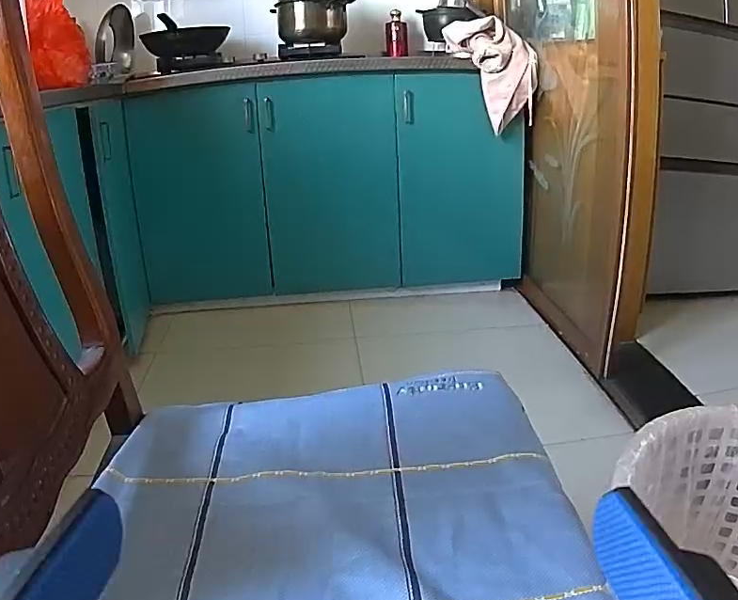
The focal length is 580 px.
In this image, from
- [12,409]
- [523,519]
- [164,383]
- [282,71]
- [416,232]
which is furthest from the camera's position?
[416,232]

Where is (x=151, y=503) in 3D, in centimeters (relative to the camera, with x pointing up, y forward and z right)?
(-17.0, 44.2, -18.3)

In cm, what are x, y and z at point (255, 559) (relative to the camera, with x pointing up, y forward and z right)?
(-18.8, 38.6, -8.2)

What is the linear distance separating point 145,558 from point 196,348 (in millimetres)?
1296

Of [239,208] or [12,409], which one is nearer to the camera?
[12,409]

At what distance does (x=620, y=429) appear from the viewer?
120.1 centimetres

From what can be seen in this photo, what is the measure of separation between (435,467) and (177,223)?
1.47 metres

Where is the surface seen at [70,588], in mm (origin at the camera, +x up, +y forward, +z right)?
(-49, 80, -51)

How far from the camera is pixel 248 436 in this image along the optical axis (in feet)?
1.74

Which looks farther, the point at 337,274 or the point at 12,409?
the point at 337,274

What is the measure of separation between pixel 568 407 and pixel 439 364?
0.37 meters

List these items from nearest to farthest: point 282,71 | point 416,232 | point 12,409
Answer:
point 12,409
point 282,71
point 416,232

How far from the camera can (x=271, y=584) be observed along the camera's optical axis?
0.36 meters

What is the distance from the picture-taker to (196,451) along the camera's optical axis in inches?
20.14

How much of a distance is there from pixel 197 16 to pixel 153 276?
1.00m

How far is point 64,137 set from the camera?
1.16m

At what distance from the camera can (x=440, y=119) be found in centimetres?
170.6

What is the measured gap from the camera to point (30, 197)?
45.0cm

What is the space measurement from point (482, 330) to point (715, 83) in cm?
115.4

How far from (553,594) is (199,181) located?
5.243 ft

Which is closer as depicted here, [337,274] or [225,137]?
[225,137]

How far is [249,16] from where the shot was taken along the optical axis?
6.366 feet

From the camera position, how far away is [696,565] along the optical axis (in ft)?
0.25
